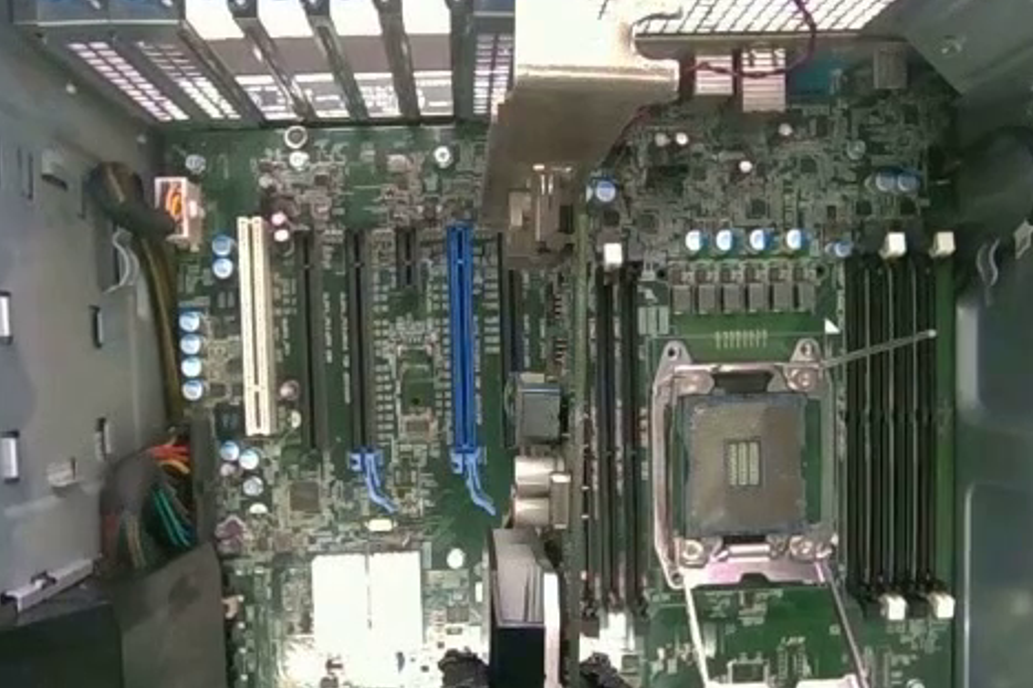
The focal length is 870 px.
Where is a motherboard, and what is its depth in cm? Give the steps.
Position in the image: (724, 366)
Edges: (216, 442), (950, 429)
Size in the image = sqrt((950 - 216)^2 + (442 - 429)^2) = 734 px
Physical size ≈ 30.5 cm
Depth = focal length * physical size / size in the image = 870 * 30.5 / 734 = 36.2 cm
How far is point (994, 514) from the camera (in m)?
0.342
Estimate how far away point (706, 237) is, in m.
0.356
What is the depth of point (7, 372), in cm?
23.7
